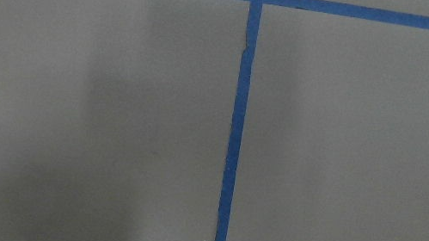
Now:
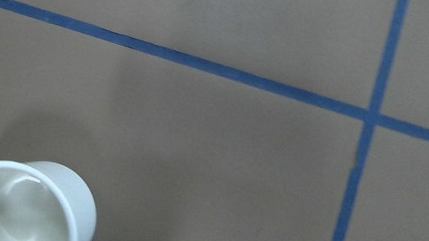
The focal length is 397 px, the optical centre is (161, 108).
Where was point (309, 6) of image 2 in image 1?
out of view
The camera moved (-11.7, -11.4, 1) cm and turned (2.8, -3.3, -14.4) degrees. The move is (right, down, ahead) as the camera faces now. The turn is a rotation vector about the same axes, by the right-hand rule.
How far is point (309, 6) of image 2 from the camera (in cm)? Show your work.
In image 1: out of view, so can't triangulate
Estimated depth ~ 32.5 cm
